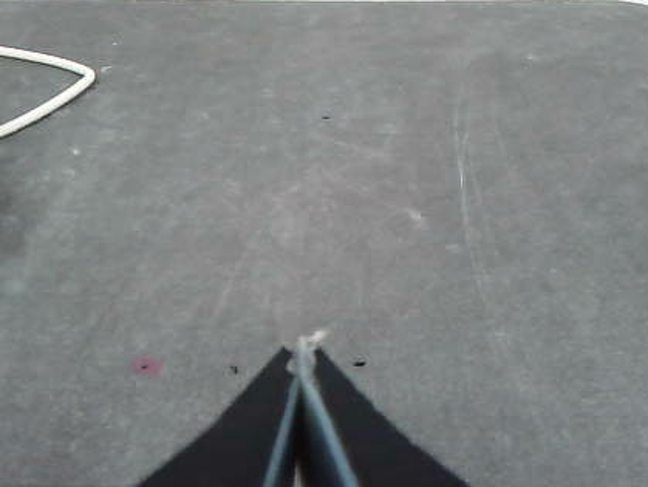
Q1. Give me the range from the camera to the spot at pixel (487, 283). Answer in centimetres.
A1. 34.3 centimetres

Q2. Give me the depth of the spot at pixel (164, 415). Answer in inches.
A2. 10.6 inches

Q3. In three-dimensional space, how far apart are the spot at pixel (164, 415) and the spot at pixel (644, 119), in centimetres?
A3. 40.2 centimetres

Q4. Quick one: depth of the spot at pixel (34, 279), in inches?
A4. 13.1 inches

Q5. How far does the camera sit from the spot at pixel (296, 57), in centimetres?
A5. 58.5 centimetres

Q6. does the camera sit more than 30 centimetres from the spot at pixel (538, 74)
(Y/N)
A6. Y

